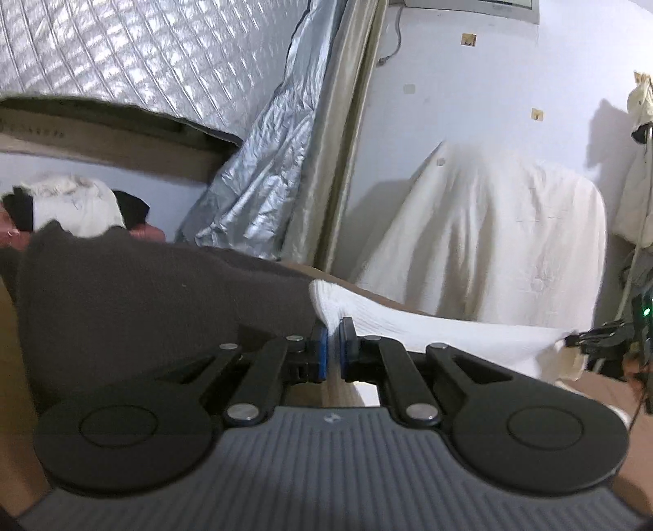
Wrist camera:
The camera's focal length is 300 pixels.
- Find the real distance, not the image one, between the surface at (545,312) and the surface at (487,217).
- I'd say 0.333 m.
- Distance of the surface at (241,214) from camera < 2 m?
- yes
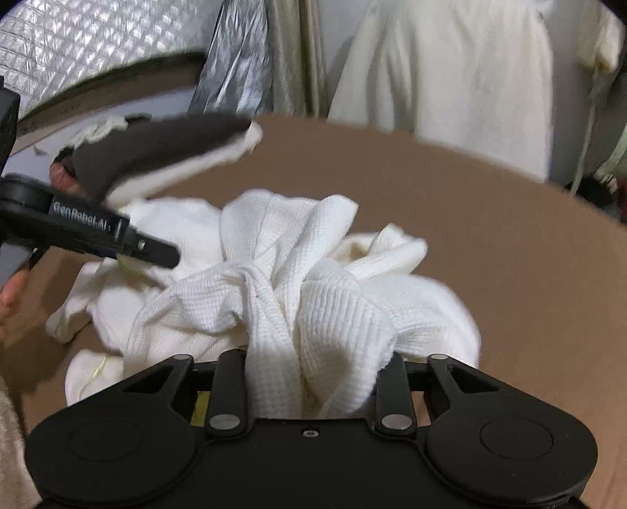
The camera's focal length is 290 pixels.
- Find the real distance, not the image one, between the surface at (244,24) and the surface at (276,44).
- I'd say 0.179 m.
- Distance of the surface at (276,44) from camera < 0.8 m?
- no
